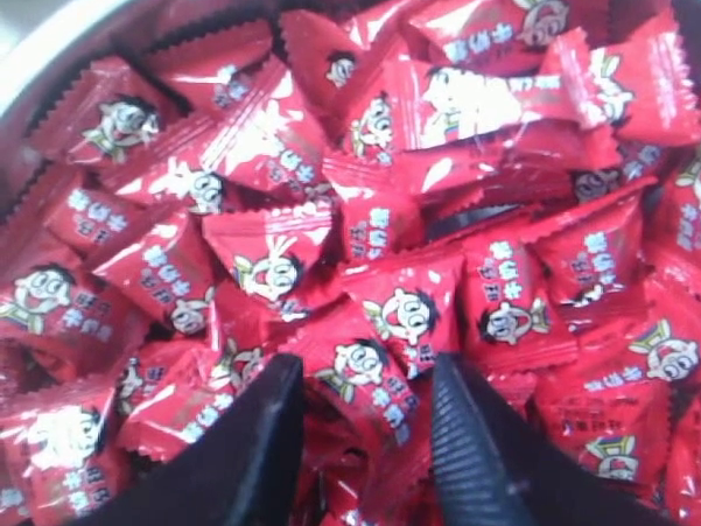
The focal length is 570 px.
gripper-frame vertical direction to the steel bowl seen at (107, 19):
up
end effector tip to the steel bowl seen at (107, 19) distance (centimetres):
9.6
